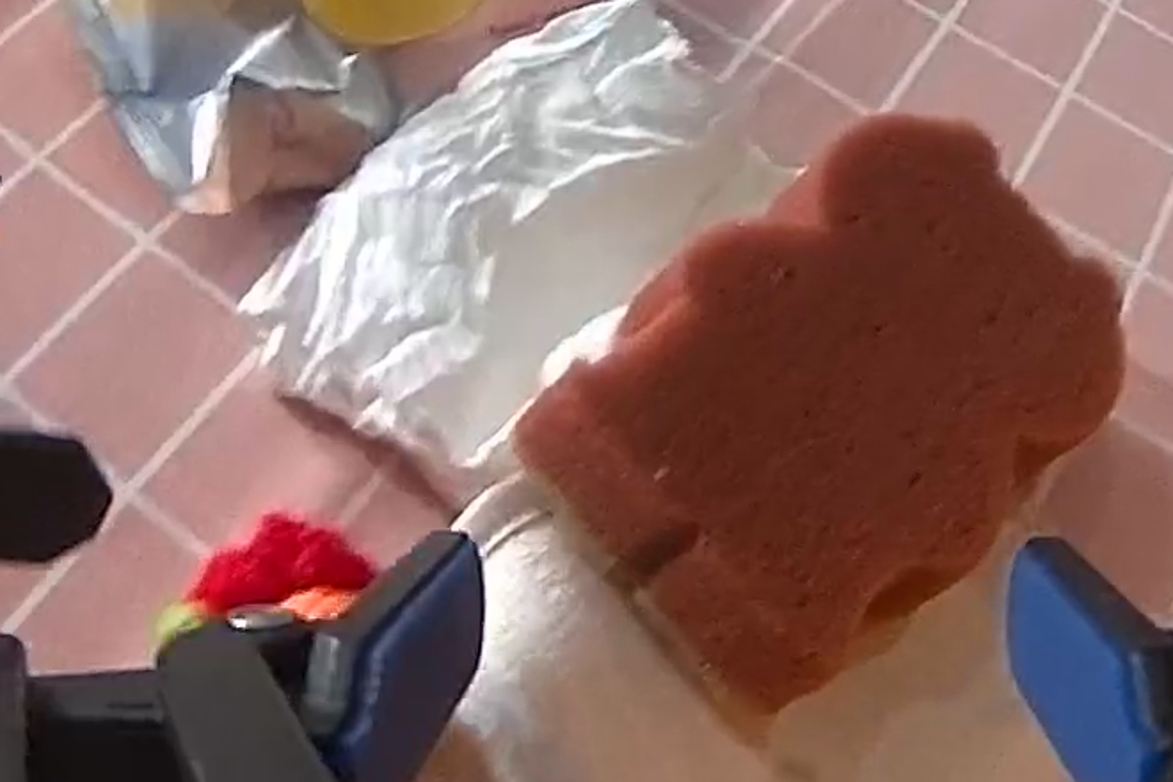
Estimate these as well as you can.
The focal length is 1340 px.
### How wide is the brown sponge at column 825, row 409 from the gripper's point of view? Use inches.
Approx. 3 in.

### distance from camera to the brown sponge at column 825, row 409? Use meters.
Approx. 0.22 m.

